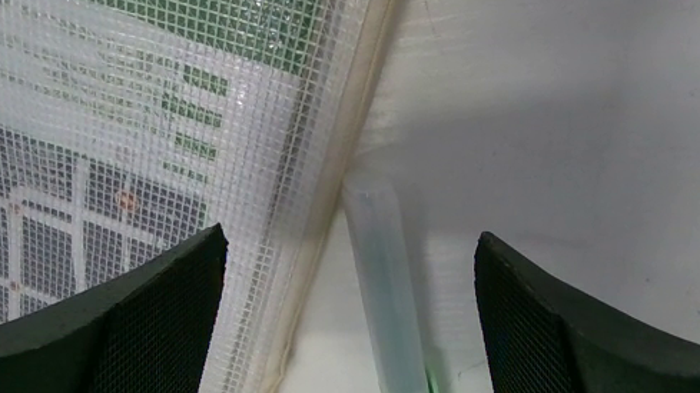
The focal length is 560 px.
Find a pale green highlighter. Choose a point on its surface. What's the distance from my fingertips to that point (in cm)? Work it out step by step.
Where the fingertips would meet: pixel (346, 240), depth ≈ 14.9 cm
Pale green highlighter: pixel (394, 349), depth ≈ 17.9 cm
Forward = object depth - fingertip depth = 17.9 - 14.9 = 3.0 cm
Right of the fingertips ≈ 1.4 cm
Down from the fingertips ≈ 3.8 cm
Distance = √(forward² + right² + down²) = √(3.0² + 1.4² + 3.8²) = 5.0 cm
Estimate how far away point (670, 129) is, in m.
0.15
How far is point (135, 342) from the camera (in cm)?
9.5
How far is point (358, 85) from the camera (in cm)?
15.4
